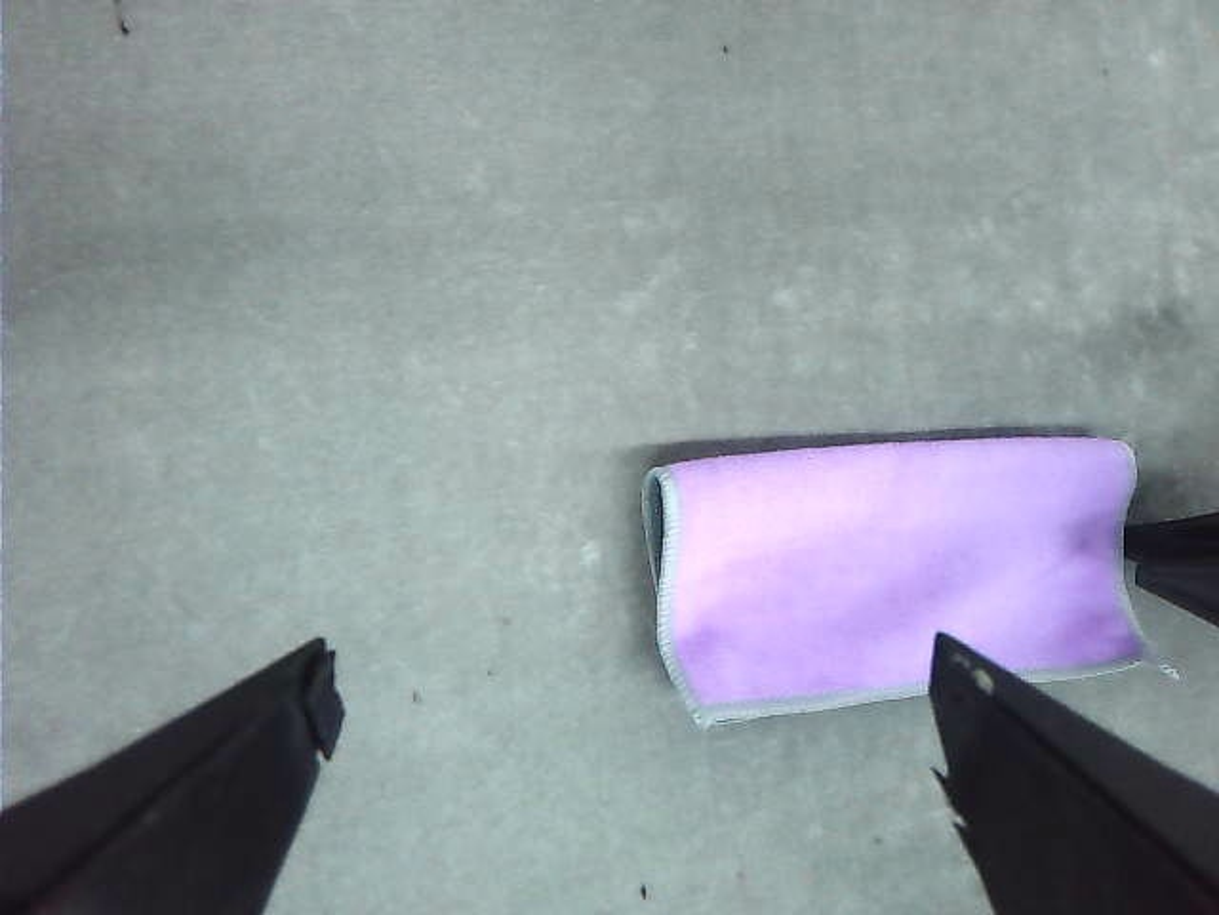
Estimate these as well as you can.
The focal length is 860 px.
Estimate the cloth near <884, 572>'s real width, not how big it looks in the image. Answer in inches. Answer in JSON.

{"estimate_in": 4.6}

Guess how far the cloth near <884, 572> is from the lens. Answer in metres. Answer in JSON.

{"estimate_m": 0.389}

